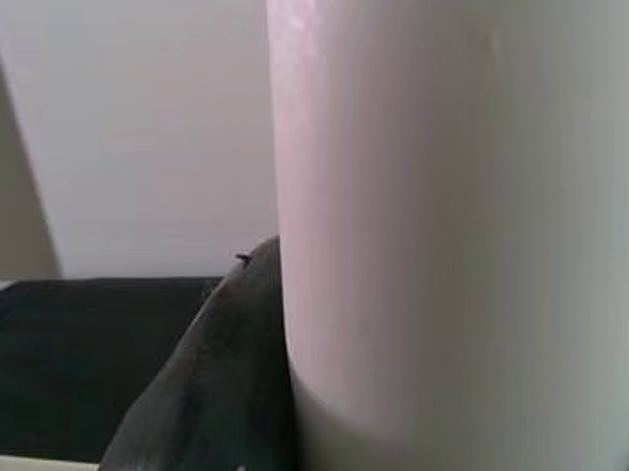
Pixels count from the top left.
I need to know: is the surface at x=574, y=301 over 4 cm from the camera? yep
